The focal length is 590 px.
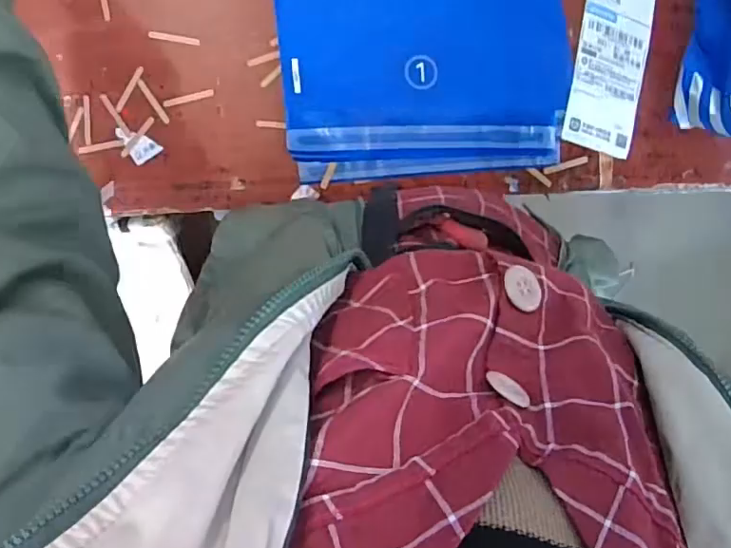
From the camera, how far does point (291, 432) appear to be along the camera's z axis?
20.0cm

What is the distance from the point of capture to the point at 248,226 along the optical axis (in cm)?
48.7

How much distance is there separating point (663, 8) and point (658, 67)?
59 millimetres

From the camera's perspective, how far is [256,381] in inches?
7.93

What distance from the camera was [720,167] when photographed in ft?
1.801

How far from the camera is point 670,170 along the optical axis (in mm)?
553

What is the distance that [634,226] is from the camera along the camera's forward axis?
1.449m

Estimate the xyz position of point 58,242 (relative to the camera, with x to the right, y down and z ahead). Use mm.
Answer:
(-163, -16, 281)

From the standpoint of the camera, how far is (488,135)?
52.6 centimetres

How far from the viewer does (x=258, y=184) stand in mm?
532

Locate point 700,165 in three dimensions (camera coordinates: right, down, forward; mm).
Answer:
(374, -105, 549)

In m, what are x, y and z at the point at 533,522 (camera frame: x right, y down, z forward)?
(0.066, 0.087, 0.193)

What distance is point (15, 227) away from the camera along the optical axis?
26.1 centimetres
